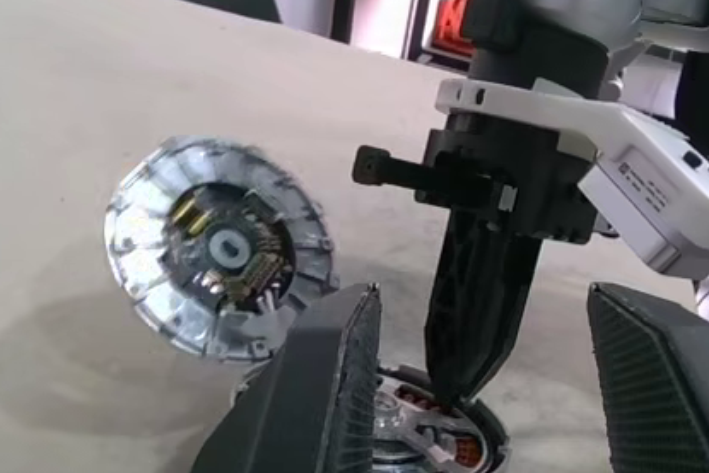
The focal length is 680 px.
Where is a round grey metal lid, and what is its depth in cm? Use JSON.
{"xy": [219, 243], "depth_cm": 23.0}
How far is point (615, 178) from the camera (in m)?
0.184
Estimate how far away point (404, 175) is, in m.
0.221
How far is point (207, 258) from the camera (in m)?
0.229
